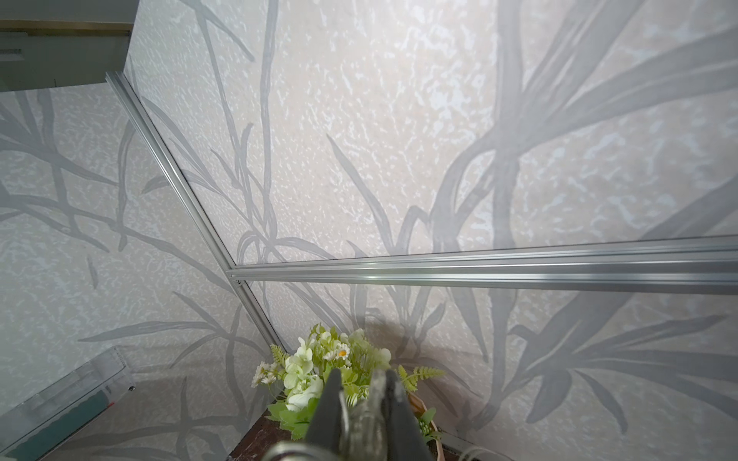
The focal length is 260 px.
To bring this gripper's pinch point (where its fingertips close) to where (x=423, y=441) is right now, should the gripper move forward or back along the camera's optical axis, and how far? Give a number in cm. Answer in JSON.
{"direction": "back", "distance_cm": 3.2}

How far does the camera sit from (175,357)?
2.275ft

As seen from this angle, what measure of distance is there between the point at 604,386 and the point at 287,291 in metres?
0.621

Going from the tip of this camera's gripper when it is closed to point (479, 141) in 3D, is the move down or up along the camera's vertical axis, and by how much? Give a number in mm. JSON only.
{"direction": "up", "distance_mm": 141}

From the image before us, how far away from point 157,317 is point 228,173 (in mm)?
412

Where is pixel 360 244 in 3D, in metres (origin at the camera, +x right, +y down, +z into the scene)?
(0.000, 0.020, 0.451)

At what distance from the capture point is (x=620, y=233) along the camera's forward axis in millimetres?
243

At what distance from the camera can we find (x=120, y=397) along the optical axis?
0.531m

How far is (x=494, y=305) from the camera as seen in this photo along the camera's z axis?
356 millimetres

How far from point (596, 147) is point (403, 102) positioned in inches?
7.37

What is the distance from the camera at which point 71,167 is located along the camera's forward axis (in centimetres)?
58.3

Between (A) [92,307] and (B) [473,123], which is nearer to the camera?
(B) [473,123]

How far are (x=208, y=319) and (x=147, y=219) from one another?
30.2 centimetres

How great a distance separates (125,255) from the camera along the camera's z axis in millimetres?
637

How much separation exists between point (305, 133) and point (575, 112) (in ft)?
1.089

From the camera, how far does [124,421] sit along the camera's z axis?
61.1cm

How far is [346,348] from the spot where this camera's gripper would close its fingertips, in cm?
29.8

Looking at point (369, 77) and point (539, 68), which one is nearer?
point (539, 68)

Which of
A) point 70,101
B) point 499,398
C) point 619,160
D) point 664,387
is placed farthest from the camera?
point 70,101

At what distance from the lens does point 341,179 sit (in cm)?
40.9

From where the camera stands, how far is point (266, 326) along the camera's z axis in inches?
33.60

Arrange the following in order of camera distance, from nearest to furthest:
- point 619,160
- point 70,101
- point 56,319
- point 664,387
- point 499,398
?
1. point 619,160
2. point 664,387
3. point 499,398
4. point 56,319
5. point 70,101

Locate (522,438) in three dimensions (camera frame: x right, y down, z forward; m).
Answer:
(0.272, 0.323, 0.434)

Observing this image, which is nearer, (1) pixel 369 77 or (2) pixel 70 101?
(1) pixel 369 77

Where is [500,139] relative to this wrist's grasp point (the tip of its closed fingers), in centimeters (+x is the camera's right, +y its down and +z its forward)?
(14.2, -13.8, 16.8)

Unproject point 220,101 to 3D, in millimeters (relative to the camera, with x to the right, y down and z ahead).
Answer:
(-261, -227, 483)

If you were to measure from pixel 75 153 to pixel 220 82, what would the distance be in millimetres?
432
